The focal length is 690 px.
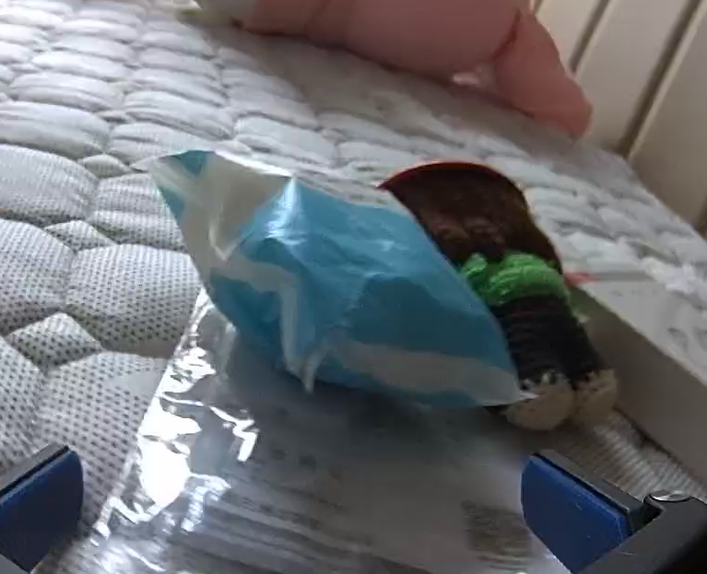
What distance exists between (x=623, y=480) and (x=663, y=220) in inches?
17.05

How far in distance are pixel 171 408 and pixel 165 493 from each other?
0.032 metres

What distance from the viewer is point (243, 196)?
0.197 meters

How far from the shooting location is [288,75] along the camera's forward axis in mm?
588

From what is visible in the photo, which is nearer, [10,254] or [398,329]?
[398,329]

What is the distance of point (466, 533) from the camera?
0.570 ft

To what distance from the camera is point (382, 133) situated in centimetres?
51.1

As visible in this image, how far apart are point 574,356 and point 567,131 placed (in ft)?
2.142

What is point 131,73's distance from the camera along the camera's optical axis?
0.451 m

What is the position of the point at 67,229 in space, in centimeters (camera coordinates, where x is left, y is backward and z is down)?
(10.9, -24.8, -2.2)

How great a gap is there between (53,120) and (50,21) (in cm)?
26.4

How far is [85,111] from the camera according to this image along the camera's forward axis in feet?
1.150

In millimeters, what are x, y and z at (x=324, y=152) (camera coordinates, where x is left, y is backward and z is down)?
(18, -430, -85)

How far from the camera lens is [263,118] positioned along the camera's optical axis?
1.498 ft

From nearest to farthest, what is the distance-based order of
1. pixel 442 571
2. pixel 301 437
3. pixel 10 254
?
pixel 442 571
pixel 301 437
pixel 10 254

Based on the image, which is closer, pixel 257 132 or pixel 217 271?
pixel 217 271

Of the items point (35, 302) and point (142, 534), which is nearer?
point (142, 534)

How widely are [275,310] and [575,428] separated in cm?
12.2

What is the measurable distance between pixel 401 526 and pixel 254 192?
101 mm

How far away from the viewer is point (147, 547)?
0.135 metres

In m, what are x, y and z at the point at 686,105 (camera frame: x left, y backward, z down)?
(-0.385, -0.709, -0.206)

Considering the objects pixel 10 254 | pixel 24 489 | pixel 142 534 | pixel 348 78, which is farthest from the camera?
pixel 348 78

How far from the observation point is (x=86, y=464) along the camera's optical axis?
0.152 metres
